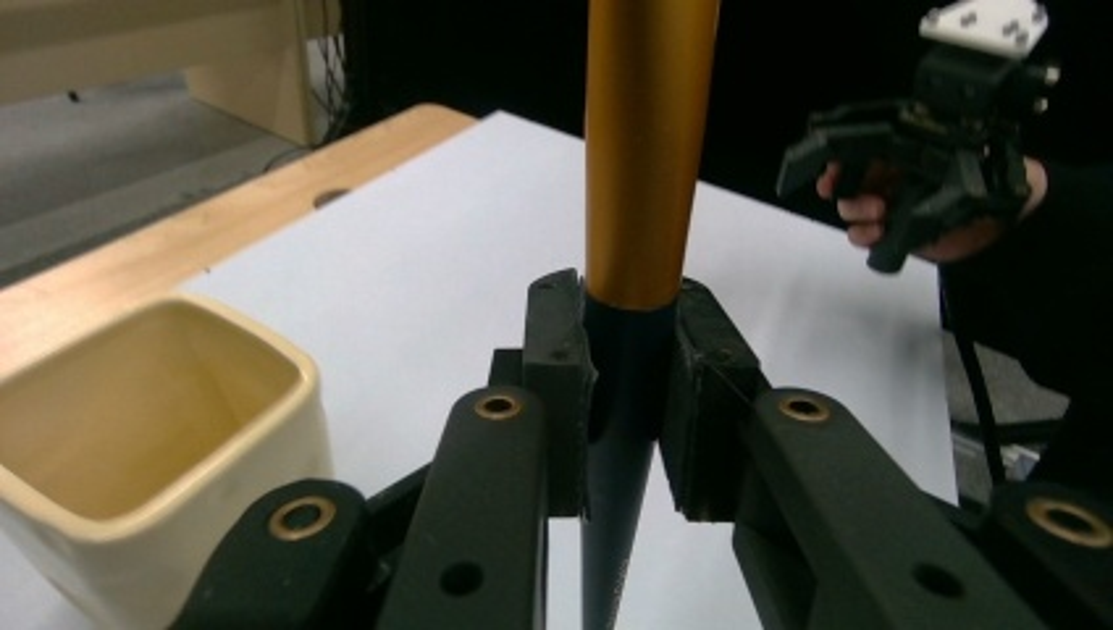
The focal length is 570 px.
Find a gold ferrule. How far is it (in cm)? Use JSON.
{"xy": [652, 35], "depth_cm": 6.5}
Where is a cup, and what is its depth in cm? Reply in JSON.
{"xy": [164, 416], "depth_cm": 23.2}
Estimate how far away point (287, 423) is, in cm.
18.4
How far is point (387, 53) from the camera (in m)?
1.429
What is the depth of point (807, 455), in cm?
6.4
